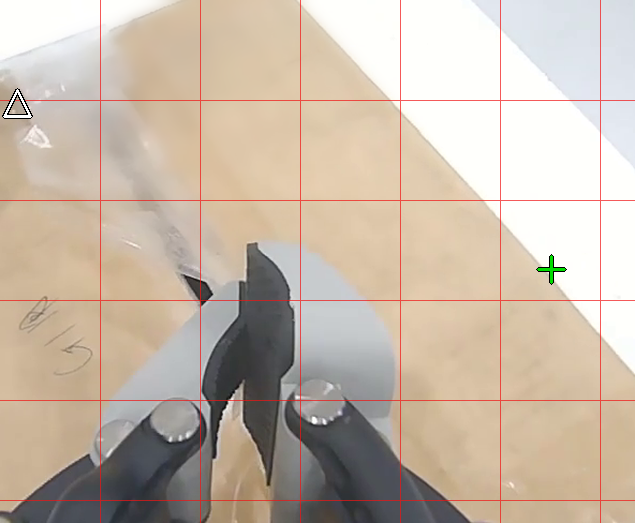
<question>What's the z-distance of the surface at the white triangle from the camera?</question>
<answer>Roughly 24.6 cm.</answer>
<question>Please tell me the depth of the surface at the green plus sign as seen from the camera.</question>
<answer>The surface at the green plus sign sits about 40.2 cm away.</answer>
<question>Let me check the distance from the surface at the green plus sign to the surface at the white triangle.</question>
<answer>They're about 37.0 cm apart.</answer>
